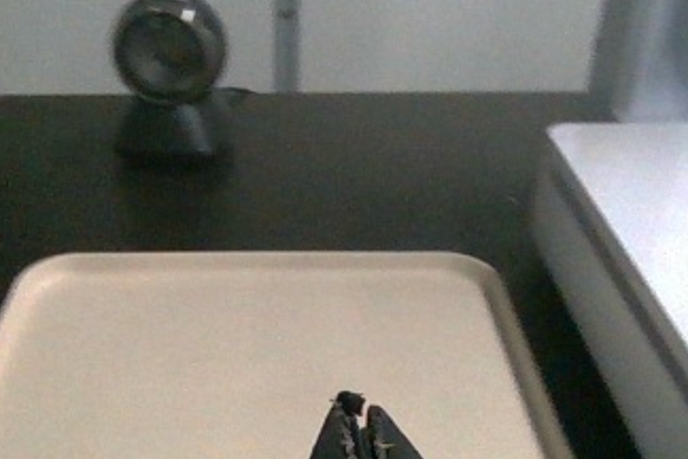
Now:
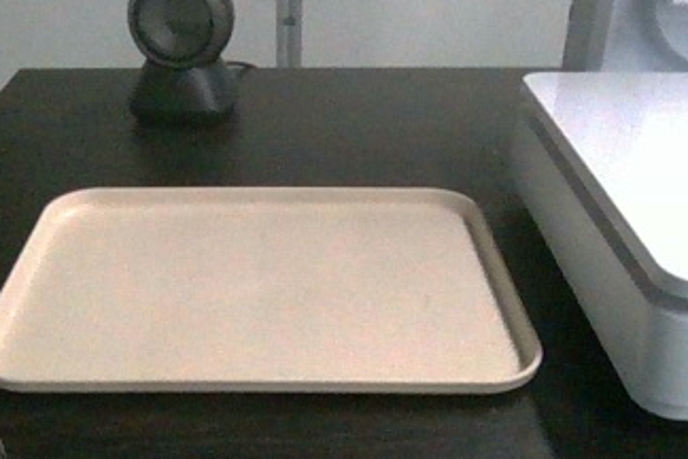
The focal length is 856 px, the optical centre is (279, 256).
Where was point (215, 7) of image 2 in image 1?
[205, 38]
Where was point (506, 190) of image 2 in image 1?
[527, 248]
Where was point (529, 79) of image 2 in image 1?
[556, 132]
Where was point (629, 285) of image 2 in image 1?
[686, 416]
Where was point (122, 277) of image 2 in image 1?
[103, 367]
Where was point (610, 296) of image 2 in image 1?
[659, 419]
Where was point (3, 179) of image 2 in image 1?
out of view
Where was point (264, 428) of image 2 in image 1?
out of view
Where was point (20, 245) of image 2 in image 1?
out of view
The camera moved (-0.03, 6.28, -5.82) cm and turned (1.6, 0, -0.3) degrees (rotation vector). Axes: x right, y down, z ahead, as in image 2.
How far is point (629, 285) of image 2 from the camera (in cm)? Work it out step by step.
In image 1: (686, 416)
Lens distortion: small
With the camera's turn undone = (686, 416) rotated by (-1.6, 0, 0.3) degrees = (687, 443)
Parallax in y = 443 − 285 = 158 px
Pixels from centre = 443 − 256 = 187 px
Depth = (focal length × move down − pixels from centre × move ahead) ÷ parallax = (856 × 6.28 − 187 × (-5.82)) ÷ 158 = (5375.68 − (-1088.34)) ÷ 158 = 6464.02 ÷ 158 = 40.9 cm
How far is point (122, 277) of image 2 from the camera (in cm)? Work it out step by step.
In image 1: (103, 367)
Lens distortion: small
With the camera's turn undone = (103, 367) rotated by (-1.6, 0, 0.3) degrees = (102, 390)
Parallax in y = 390 − 277 = 113 px
Pixels from centre = 390 − 256 = 134 px
Depth = (focal length × move down − pixels from centre × move ahead) ÷ parallax = (856 × 6.28 − 134 × (-5.82)) ÷ 113 = (5375.68 − (-779.88)) ÷ 113 = 6155.56 ÷ 113 = 54.5 cm
